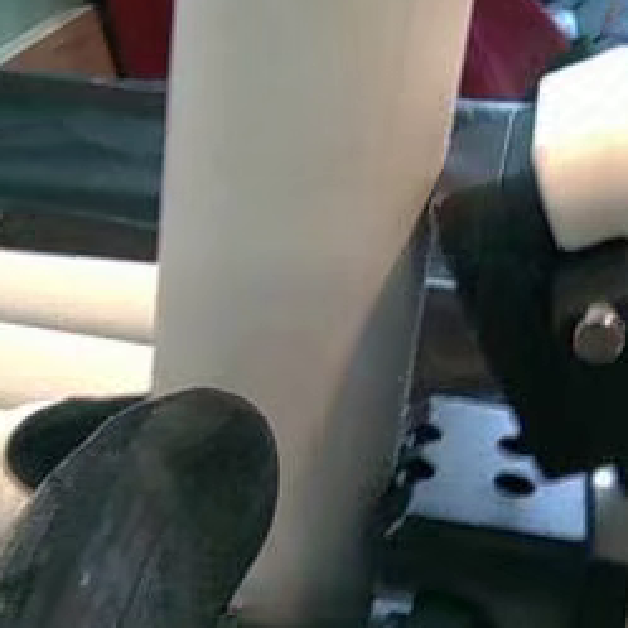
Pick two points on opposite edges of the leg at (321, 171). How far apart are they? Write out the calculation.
Actual size ~ 3.4 cm
Opposite edges: (166, 161), (433, 179)
Size in the image = sqrt((433 - 166)**2 + (179 - 161)**2) = 268 px
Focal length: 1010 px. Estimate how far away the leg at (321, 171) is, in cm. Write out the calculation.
Depth = focal length * actual size / size in the image = 1010 * 3.4 / 268 = 12.8 cm
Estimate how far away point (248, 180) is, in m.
0.124
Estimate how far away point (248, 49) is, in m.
0.119
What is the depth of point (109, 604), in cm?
6.6
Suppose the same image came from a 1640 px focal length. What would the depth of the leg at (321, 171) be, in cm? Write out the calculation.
Depth = focal length * actual size / size in the image = 1640 * 3.4 / 268 = 20.8 cm
